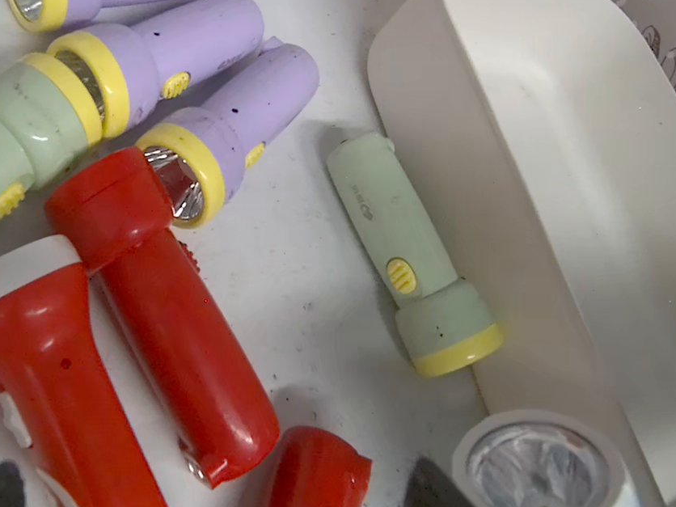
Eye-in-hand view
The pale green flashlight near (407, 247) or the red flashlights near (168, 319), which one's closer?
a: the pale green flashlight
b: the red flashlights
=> b
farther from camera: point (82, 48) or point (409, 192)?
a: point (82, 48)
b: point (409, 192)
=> b
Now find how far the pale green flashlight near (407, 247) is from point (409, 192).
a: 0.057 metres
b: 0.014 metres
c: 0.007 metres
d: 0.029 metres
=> d
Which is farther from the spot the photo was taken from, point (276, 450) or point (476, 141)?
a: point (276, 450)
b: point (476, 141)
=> b
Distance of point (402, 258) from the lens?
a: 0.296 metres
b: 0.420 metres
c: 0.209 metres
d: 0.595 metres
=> a
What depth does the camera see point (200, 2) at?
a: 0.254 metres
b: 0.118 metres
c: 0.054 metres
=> a
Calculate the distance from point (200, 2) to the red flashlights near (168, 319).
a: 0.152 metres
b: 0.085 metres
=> a
